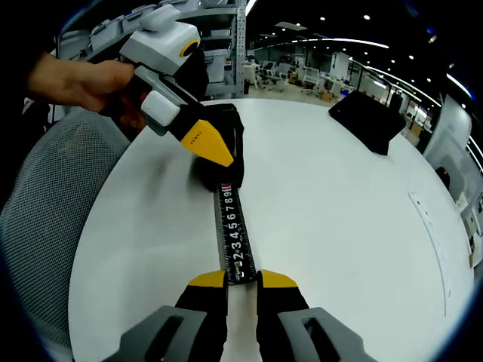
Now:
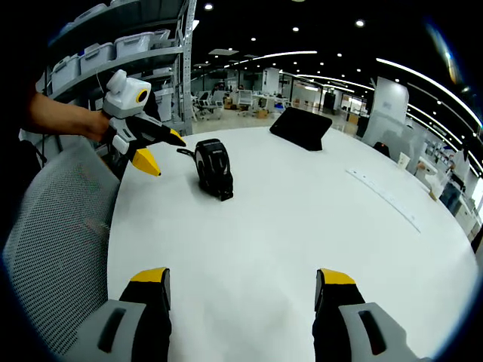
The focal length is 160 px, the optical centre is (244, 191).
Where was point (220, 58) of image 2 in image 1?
[288, 32]
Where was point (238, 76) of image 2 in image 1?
[306, 54]
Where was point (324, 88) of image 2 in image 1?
[393, 88]
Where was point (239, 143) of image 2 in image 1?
[285, 119]
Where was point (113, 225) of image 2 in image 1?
[96, 198]
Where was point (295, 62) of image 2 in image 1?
[366, 53]
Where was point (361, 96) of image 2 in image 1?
[427, 108]
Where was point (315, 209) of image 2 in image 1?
[354, 256]
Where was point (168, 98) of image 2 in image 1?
[221, 59]
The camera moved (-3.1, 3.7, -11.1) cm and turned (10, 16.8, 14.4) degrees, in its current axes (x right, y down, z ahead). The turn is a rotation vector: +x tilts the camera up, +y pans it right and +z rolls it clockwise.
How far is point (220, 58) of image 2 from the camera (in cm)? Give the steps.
In image 1: (288, 32)
Lens distortion: too large to triangulate
Depth ≈ 414.1 cm
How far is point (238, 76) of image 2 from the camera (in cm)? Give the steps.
In image 1: (306, 54)
Lens distortion: too large to triangulate
Depth ≈ 461.5 cm
